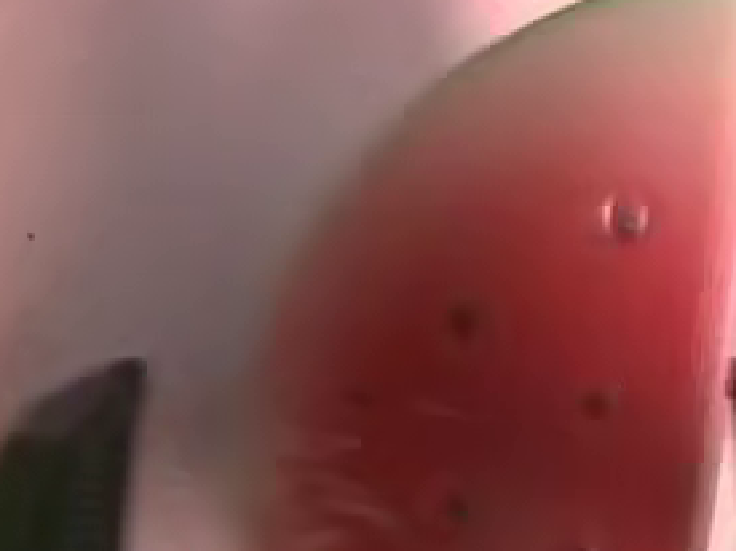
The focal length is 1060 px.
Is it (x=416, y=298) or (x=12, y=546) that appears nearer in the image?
(x=12, y=546)

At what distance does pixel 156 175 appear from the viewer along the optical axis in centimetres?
13.7

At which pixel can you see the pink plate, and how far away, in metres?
(44, 94), 0.130 metres

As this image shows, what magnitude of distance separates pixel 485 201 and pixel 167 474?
0.175 feet

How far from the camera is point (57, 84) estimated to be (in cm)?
13.1

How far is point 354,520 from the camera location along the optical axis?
0.418 ft

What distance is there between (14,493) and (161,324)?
46mm

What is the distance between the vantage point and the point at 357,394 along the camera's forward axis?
0.130 m

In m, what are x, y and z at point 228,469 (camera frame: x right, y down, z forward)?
(-0.018, 0.025, 0.137)

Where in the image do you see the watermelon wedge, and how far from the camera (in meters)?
(523, 496), 0.122 meters

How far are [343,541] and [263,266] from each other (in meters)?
0.039

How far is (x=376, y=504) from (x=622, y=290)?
0.127 ft

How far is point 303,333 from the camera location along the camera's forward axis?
0.137m

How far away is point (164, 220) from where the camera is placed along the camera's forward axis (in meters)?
0.138

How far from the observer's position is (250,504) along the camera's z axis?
13.6 cm

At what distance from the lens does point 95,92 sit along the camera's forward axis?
0.134m

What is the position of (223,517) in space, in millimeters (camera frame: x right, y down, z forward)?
(-19, 32, 137)

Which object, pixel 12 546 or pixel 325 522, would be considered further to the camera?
pixel 325 522
